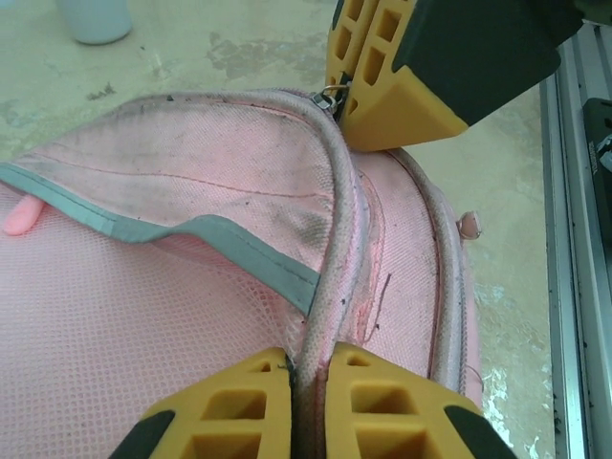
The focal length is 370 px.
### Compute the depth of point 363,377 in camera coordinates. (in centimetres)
7.3 cm

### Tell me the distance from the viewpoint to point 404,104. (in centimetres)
11.1 cm

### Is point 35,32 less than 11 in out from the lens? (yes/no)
No

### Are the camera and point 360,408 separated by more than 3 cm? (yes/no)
Yes

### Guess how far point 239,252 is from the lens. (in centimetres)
10.1 cm

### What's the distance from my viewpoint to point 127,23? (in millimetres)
458 mm

